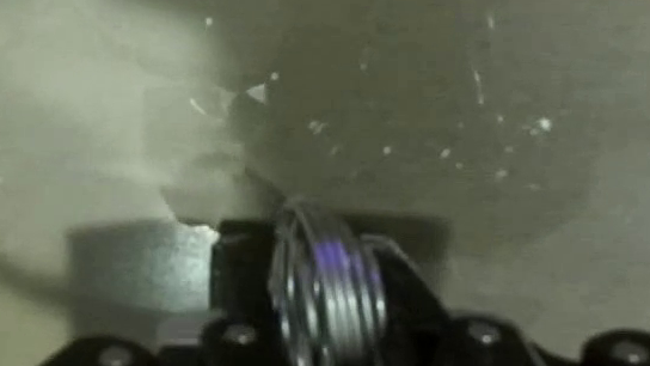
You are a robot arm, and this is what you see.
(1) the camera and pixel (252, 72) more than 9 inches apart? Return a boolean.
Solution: false
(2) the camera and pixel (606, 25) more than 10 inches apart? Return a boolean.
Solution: false
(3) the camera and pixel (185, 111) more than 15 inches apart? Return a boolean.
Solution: false
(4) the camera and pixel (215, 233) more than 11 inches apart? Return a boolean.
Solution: false
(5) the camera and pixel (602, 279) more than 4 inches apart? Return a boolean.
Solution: true
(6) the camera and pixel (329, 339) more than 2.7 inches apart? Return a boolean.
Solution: true
